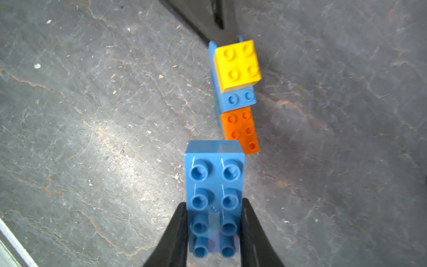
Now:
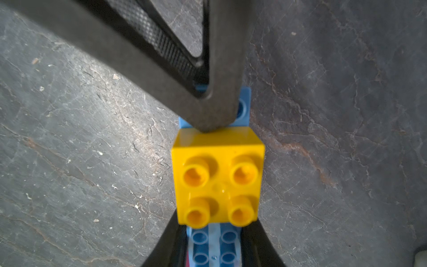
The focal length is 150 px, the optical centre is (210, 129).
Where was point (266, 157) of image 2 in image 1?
[267, 113]
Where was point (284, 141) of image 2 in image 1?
[275, 99]
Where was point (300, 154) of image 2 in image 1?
[290, 106]
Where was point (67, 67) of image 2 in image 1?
[131, 76]
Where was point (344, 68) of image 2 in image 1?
[295, 47]
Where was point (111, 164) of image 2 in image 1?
[157, 140]
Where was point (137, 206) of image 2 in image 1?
[176, 177]
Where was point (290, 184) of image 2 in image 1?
[292, 133]
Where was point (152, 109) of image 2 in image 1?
[184, 93]
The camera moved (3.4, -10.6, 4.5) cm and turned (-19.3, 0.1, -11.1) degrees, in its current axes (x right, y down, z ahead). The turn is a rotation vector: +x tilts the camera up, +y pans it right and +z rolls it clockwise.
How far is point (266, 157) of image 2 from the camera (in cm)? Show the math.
Match in image 1: (267, 113)
Lens distortion: small
Without the rotation = (267, 113) rotated by (19.3, -0.1, 11.1) degrees = (279, 71)
Parallax in y = 71 - 157 = -86 px
Pixels from centre = 71 - 129 = -58 px
Depth = (focal length * move down - pixels from centre * move ahead) / parallax = (150 * (-10.6) - (-58) * 4.5) / (-86) = (-1590 - (-261)) / (-86) = -1329 / (-86) = 15.5 cm
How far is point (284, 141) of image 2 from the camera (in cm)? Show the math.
Match in image 1: (275, 99)
Lens distortion: small
Without the rotation = (275, 99) rotated by (19.3, -0.1, 11.1) degrees = (293, 56)
Parallax in y = 56 - 141 = -85 px
Pixels from centre = 56 - 129 = -73 px
Depth = (focal length * move down - pixels from centre * move ahead) / parallax = (150 * (-10.6) - (-73) * 4.5) / (-85) = (-1590 - (-328.5)) / (-85) = -1261.5 / (-85) = 14.8 cm
